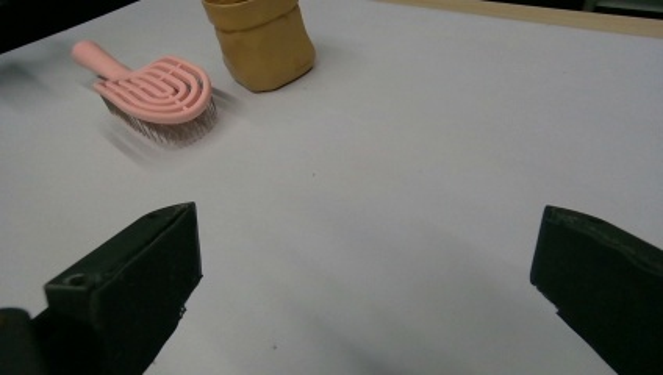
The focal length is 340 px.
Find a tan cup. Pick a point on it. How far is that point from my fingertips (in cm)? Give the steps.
Where the fingertips would meet: pixel (357, 207), depth ~ 11.2 cm
Tan cup: pixel (268, 50), depth ~ 28.4 cm
Ahead = object depth - fingertip depth = 28.4 - 11.2 = 17.2 cm
Right of the fingertips ~ -6.1 cm
Down from the fingertips ~ -12.1 cm
Straight-line distance = sqrt(ahead**2 + right**2 + down**2) = sqrt(17.2**2 + (-6.1)**2 + (-12.1)**2) = 21.9 cm
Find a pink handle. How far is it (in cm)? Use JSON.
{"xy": [91, 57], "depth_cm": 34.7}
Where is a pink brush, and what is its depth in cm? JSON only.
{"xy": [157, 96], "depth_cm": 27.0}
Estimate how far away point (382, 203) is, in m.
0.20
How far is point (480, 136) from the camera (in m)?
0.23
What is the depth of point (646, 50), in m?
0.28
